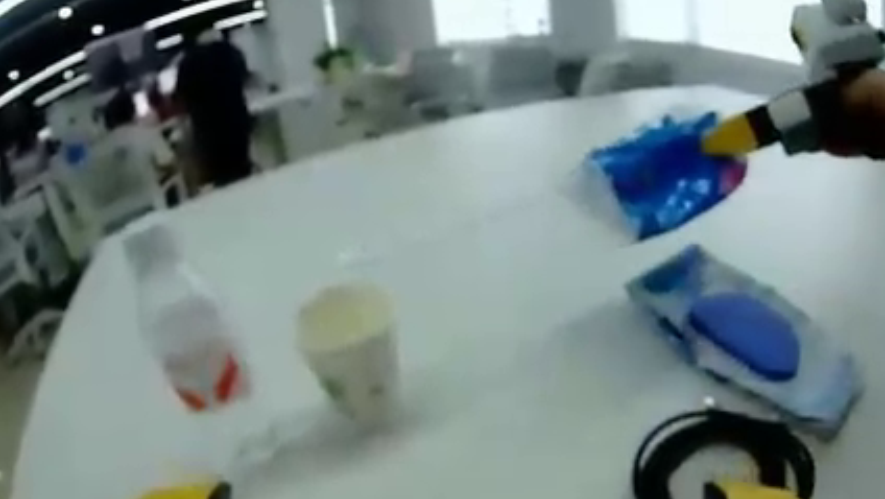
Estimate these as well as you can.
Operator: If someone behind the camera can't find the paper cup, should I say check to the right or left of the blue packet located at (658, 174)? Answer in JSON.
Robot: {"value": "left"}
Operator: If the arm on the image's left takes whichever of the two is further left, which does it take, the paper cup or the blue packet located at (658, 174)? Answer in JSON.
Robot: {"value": "the paper cup"}
